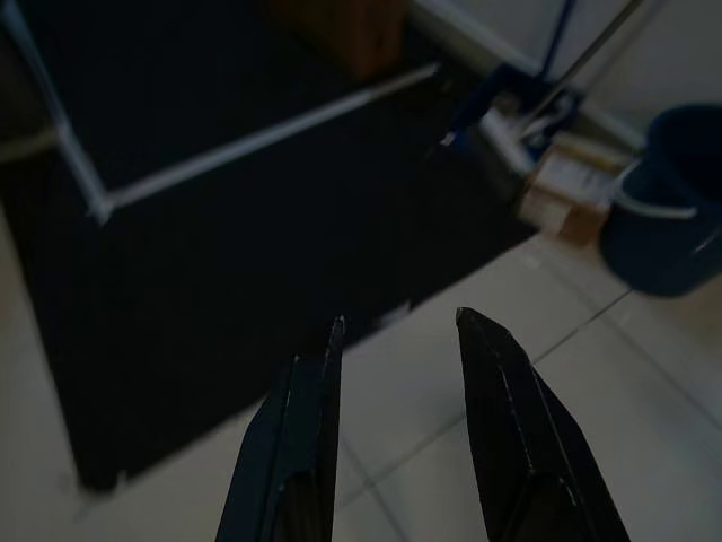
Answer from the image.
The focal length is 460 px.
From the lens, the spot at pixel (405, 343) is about 850 millimetres away.
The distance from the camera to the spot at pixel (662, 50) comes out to 881 millimetres.
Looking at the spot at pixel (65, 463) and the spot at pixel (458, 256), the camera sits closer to the spot at pixel (65, 463).
